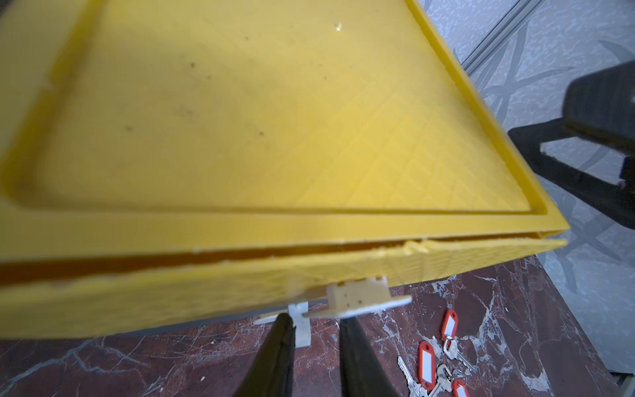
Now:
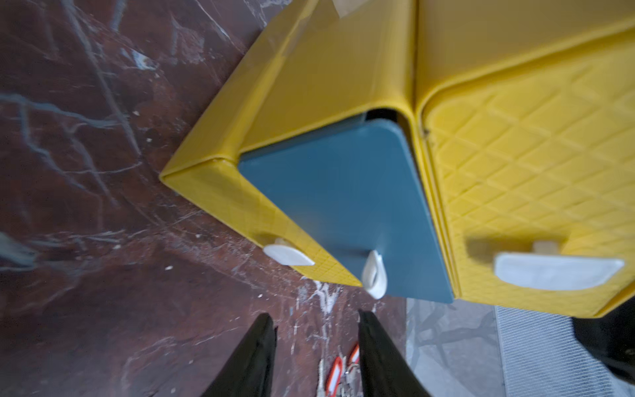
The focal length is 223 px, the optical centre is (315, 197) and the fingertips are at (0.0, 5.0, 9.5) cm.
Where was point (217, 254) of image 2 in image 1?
[235, 344]
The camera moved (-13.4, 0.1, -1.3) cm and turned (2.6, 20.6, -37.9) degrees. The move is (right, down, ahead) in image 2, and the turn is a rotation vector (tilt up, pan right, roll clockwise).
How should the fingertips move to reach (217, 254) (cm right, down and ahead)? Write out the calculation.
Match in image 1: (235, 344)
Lens distortion: small
Without the rotation = (235, 344) rotated by (-2.6, -20.6, 37.9) degrees = (9, 268)
Shift in x = 9 − 217 = -208 px
Pixels from centre = 9 − 315 = -306 px
Depth = (focal length × move right − pixels from centre × move ahead) / shift = (223 × (-13.4) − (-306) × (-1.3)) / (-208) = (-2988.2 − 397.8) / (-208) = -3386 / (-208) = 16.3 cm
Right of the camera ≈ -7.2 cm
Down from the camera ≈ 3.9 cm
From the fingertips = (right, down, depth) − fingertips = (-7.2, 3.9, 16.3) − (0.0, 5.0, 9.5) = (-7.2, -1.1, 6.8) cm
Between the fingers? no
